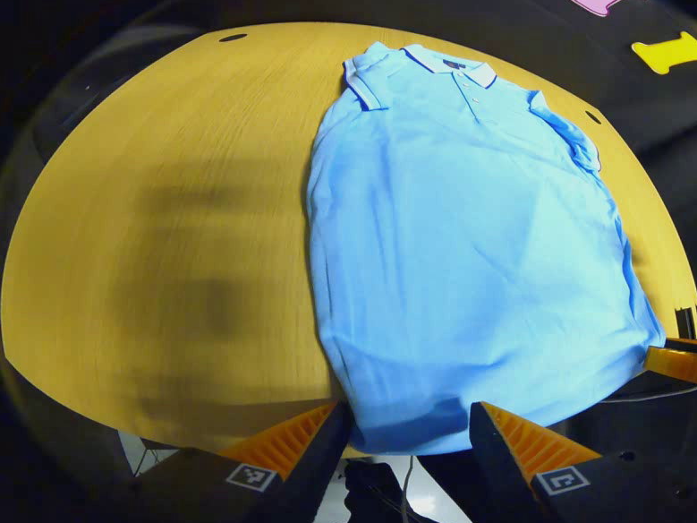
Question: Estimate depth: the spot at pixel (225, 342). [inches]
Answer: 5.6 in

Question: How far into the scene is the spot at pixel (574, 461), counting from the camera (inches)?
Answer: 2.0 in

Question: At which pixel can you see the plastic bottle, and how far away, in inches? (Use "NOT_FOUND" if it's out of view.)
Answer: NOT_FOUND

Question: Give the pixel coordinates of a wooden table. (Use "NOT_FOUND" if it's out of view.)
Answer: (182, 223)

